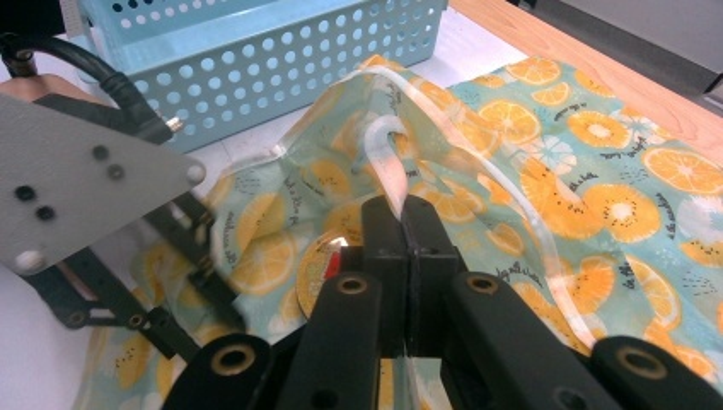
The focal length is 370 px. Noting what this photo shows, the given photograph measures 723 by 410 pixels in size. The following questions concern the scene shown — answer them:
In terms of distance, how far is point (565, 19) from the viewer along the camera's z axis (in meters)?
1.573

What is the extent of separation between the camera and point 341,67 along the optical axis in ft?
1.015

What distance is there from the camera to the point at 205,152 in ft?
0.972

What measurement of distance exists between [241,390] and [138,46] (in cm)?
44.2

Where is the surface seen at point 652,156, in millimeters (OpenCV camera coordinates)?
(217, -36, 274)

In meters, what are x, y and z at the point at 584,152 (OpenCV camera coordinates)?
(0.169, -0.039, 0.279)

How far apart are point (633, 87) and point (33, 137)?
0.455 meters

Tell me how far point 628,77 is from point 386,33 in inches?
10.17

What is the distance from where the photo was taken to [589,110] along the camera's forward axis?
30.8 cm

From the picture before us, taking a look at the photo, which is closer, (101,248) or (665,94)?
(101,248)

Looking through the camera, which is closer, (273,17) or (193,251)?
(193,251)

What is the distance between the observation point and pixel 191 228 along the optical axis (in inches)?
7.28

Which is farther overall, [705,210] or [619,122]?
[619,122]

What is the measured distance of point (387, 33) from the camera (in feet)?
1.011

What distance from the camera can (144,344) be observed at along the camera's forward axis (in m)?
0.206

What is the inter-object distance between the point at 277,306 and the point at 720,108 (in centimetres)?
164.9

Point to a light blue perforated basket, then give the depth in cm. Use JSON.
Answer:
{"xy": [282, 58], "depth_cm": 27.4}

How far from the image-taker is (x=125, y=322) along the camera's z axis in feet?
0.543
